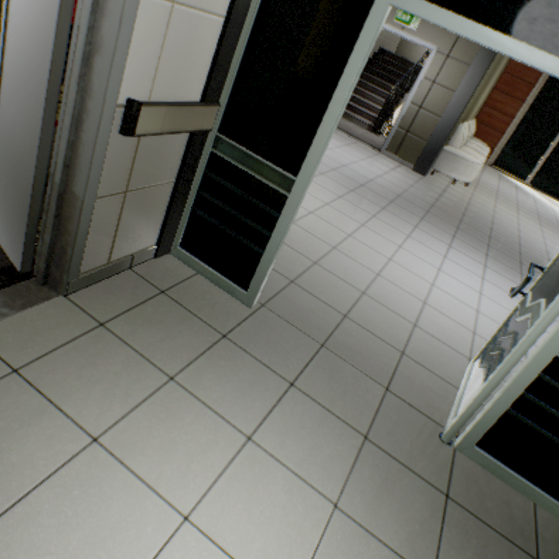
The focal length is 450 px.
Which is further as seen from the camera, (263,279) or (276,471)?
(263,279)

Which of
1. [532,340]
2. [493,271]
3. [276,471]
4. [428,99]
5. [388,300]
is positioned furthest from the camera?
[428,99]

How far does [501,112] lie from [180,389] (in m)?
14.1

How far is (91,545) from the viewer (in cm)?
167

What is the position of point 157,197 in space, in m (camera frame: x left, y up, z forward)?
(0.76, 0.52, 2.81)

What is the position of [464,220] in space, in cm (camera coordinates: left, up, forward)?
(-304, 99, 731)

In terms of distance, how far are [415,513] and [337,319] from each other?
56.8 inches

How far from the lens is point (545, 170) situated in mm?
13338

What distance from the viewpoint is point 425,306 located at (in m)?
4.19

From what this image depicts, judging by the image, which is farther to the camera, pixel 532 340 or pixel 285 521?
pixel 532 340

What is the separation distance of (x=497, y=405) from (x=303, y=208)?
301 cm

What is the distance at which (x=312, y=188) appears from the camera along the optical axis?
5.67 m

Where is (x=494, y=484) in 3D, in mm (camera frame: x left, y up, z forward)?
(-1240, -1168, 2678)

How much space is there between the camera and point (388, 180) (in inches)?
296

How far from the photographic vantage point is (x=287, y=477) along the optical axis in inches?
86.2

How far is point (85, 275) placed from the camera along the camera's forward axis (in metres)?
2.61

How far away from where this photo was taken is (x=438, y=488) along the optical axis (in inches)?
98.0

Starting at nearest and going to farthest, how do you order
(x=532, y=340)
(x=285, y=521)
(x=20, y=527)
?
(x=20, y=527) < (x=285, y=521) < (x=532, y=340)

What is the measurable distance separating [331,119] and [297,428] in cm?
168

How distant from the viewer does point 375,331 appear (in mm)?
3512

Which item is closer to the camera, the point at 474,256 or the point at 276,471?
the point at 276,471

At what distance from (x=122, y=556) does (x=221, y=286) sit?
1.78m

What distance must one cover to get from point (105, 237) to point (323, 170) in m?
4.48
